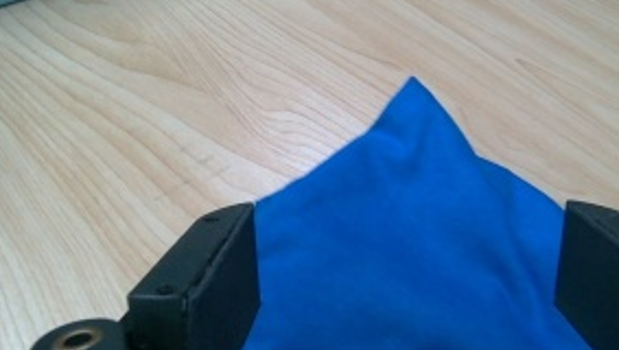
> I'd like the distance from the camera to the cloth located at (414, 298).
17.8 cm.
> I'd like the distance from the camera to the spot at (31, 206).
21.4 cm.
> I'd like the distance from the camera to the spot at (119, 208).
21.2 cm.
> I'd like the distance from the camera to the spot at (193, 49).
28.3 cm.
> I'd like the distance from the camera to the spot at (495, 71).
27.0 cm.
